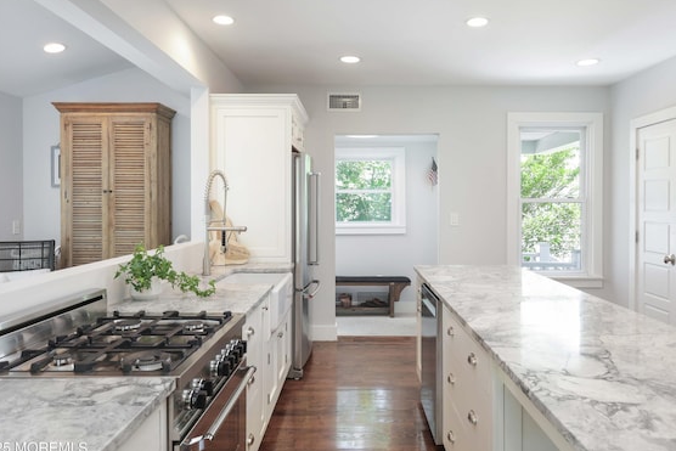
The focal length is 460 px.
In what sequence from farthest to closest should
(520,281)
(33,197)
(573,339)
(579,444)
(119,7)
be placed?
(33,197)
(520,281)
(119,7)
(573,339)
(579,444)

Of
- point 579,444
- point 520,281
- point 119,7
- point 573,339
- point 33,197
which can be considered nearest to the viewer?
point 579,444

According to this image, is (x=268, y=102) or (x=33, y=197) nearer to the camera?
(x=268, y=102)

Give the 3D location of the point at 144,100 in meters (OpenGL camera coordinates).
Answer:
(-1.82, 1.18, -4.40)

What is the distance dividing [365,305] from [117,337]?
4.64 metres

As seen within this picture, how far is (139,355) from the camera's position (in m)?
1.34

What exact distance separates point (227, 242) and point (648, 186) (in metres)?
3.63

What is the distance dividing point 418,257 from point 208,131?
3.65 m

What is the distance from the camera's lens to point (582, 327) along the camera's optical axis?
1.62 m

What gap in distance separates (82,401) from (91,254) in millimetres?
3381

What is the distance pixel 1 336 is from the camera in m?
1.38

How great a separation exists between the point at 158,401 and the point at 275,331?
1680mm

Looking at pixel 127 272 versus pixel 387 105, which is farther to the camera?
pixel 387 105

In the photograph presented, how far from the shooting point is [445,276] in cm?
287

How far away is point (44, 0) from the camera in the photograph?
1.95 m

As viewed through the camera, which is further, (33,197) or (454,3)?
(33,197)

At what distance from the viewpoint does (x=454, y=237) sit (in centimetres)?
468

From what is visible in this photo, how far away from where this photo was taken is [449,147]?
4.64m

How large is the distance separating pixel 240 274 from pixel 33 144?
2703 mm

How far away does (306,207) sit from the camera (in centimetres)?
377

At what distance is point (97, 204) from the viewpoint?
4063mm

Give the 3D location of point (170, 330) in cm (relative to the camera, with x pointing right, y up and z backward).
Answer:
(-58, -36, -165)

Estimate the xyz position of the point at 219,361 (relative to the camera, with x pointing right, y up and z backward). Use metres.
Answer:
(-0.39, -0.45, -1.55)
